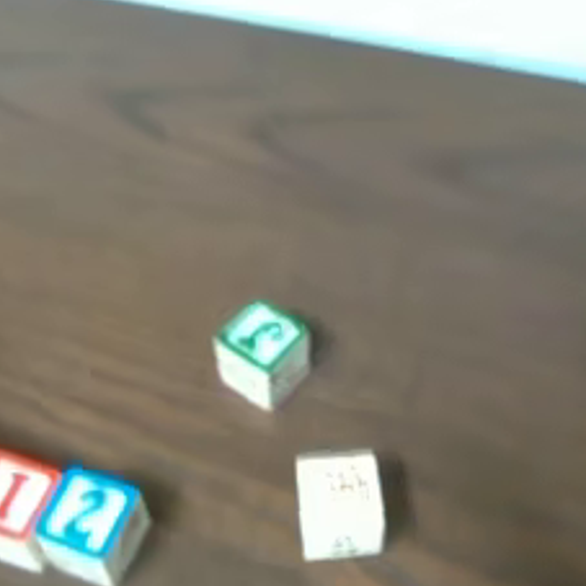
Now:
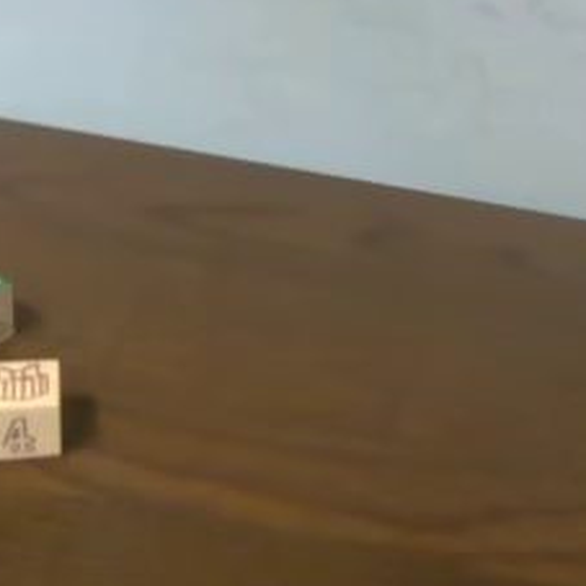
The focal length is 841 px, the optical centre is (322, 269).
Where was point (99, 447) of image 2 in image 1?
[417, 539]
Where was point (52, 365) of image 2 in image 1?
[369, 462]
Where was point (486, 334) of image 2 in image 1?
out of view
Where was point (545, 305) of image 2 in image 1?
out of view
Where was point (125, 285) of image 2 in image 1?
[414, 288]
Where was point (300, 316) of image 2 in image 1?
out of view
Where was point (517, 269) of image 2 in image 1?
out of view
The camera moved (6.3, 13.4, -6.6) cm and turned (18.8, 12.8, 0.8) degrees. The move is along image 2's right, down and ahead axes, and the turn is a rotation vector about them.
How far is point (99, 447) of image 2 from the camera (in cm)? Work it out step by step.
Match in image 1: (417, 539)
Lens distortion: small
Without the rotation = (417, 539) rotated by (-18.8, -12.8, -0.8) degrees = (233, 894)
Disparity in y = 894 - 447 = 447 px
Pixels from centre = 894 - 269 = 625 px
Depth = (focal length * move down - pixels from centre * move ahead) / disparity = (841 * 13.4 - 625 * (-6.6)) / 447 = (11269.4 - (-4125)) / 447 = 15394.4 / 447 = 34.4 cm
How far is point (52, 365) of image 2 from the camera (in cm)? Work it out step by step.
Match in image 1: (369, 462)
Lens distortion: small
Without the rotation = (369, 462) rotated by (-18.8, -12.8, -0.8) degrees = (176, 796)
Disparity in y = 796 - 365 = 431 px
Pixels from centre = 796 - 269 = 527 px
Depth = (focal length * move down - pixels from centre * move ahead) / disparity = (841 * 13.4 - 527 * (-6.6)) / 431 = (11269.4 - (-3478.2)) / 431 = 14747.6 / 431 = 34.2 cm
